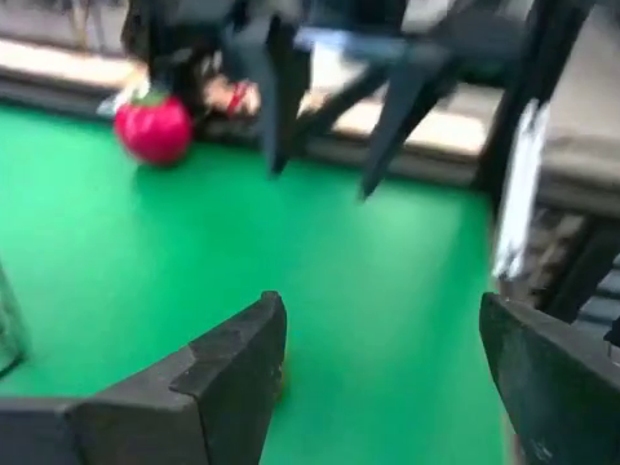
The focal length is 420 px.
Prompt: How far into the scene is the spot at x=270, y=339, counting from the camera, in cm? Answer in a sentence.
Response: The camera sees the spot at x=270, y=339 at a depth of 8.9 cm.

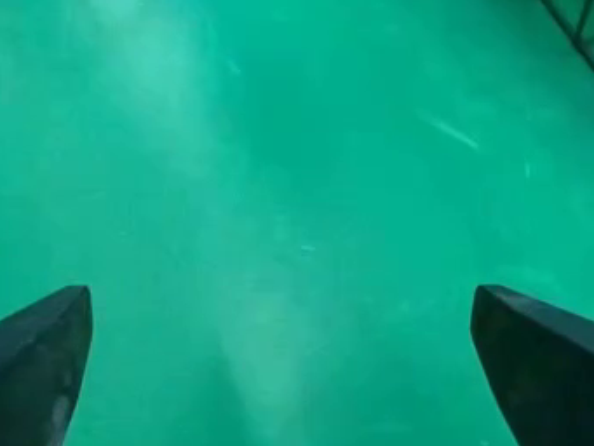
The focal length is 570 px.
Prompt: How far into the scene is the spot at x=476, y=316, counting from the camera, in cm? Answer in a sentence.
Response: The camera sees the spot at x=476, y=316 at a depth of 11.1 cm.

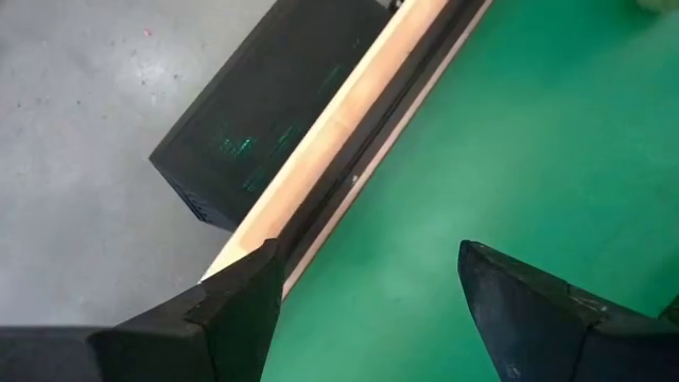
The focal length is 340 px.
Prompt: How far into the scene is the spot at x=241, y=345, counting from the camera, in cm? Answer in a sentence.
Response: The camera sees the spot at x=241, y=345 at a depth of 7.2 cm.

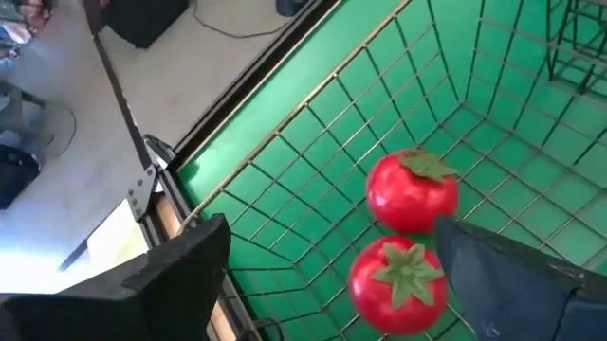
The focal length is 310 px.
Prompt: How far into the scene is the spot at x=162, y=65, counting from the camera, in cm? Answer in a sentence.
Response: The camera sees the spot at x=162, y=65 at a depth of 217.3 cm.

